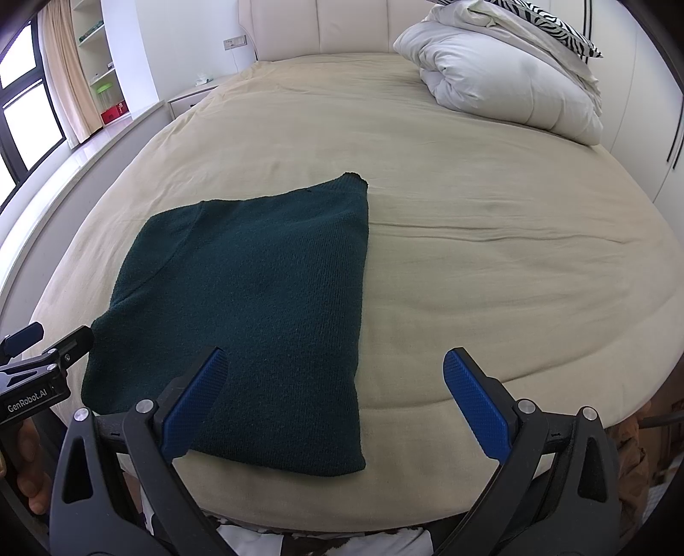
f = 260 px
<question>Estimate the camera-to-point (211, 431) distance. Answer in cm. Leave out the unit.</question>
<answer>13.5</answer>
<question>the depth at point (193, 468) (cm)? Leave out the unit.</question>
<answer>14.1</answer>
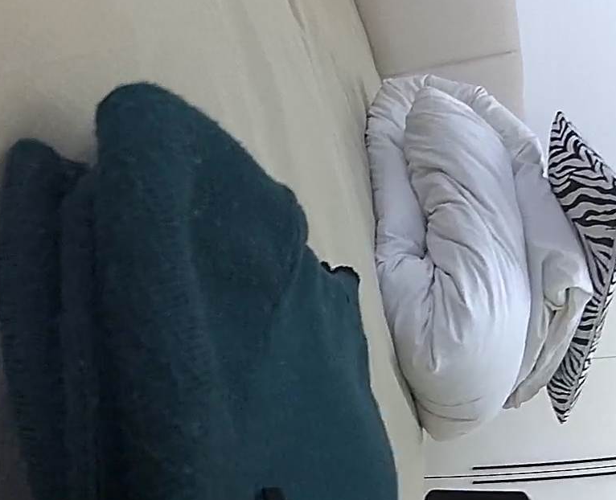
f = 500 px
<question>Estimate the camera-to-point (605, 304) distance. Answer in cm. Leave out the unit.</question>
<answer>73.9</answer>
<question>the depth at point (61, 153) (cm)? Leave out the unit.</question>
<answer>10.4</answer>
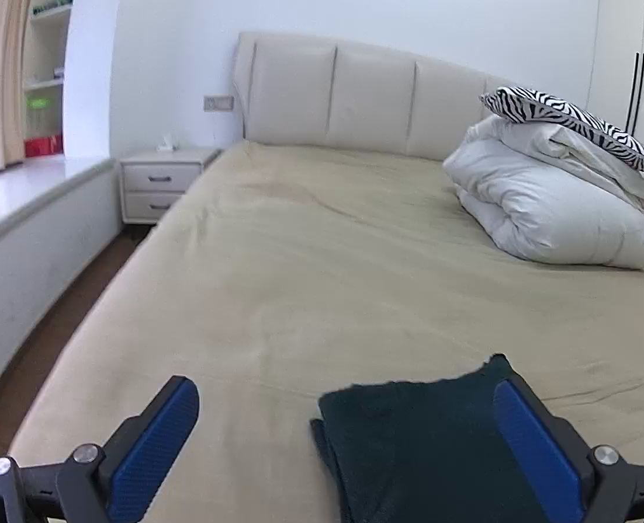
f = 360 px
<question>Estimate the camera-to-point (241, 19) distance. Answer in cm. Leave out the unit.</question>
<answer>160.1</answer>
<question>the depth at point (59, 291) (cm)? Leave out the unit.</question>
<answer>118.1</answer>
